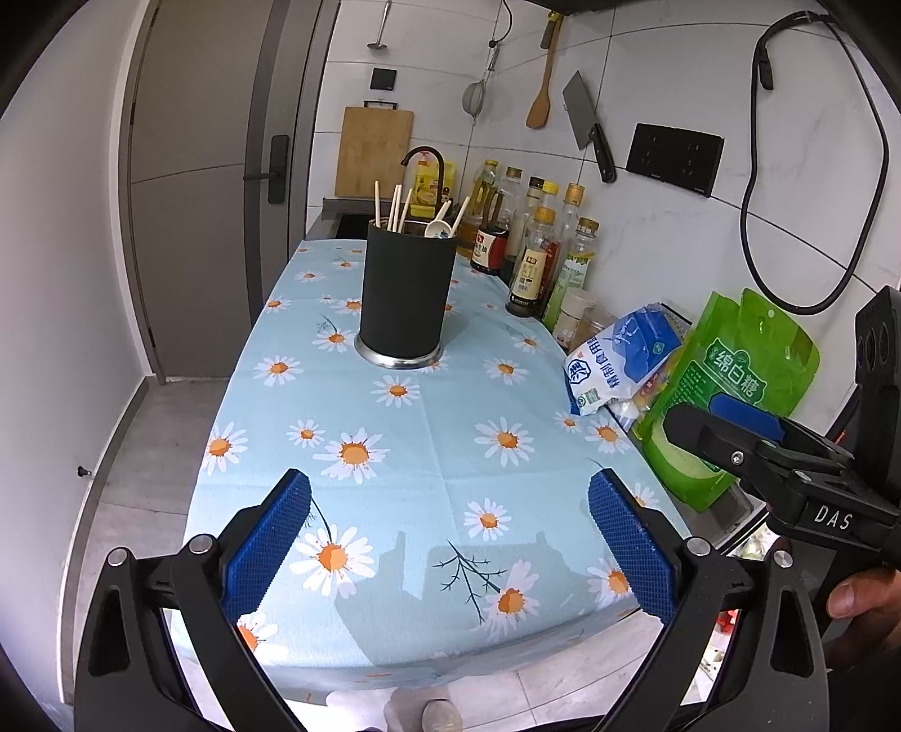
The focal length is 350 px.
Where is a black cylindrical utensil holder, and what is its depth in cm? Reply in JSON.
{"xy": [407, 293], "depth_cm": 37.5}
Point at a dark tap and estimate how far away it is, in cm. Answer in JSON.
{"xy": [440, 178], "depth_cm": 106.4}
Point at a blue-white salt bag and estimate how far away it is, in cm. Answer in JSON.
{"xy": [620, 355], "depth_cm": 41.4}
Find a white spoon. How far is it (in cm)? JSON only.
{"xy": [438, 227], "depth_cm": 39.8}
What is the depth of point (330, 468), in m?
0.28
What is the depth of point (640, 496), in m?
0.31
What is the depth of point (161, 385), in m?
1.39
